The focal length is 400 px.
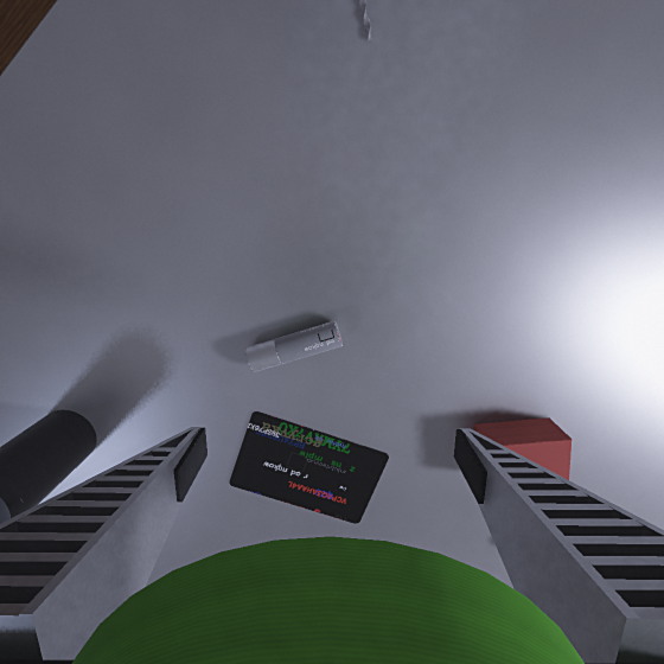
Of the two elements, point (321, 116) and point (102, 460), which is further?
point (102, 460)

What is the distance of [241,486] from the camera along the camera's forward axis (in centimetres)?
24.7

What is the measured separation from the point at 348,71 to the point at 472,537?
27.5cm

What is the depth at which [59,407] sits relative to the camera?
0.234m

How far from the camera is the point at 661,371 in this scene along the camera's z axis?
0.224 metres

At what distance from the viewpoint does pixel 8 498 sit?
0.176 metres

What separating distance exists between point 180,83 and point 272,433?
0.611ft

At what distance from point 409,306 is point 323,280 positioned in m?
0.049

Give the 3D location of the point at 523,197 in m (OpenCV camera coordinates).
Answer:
(0.095, -0.067, 0.199)

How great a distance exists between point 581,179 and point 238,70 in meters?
0.173

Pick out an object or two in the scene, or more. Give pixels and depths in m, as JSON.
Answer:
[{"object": "cylinder", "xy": [42, 459], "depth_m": 0.199}, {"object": "block", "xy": [532, 441], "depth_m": 0.211}, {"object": "battery", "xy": [294, 346], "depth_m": 0.207}, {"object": "card", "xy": [307, 467], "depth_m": 0.242}]

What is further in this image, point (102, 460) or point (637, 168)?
point (102, 460)

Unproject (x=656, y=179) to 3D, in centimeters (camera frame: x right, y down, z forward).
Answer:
(15.9, -7.5, 19.6)

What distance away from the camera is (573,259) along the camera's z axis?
207 mm

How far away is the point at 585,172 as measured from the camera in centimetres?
19.6

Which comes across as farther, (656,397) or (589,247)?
(656,397)

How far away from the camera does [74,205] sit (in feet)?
0.665

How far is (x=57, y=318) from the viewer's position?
21.9cm
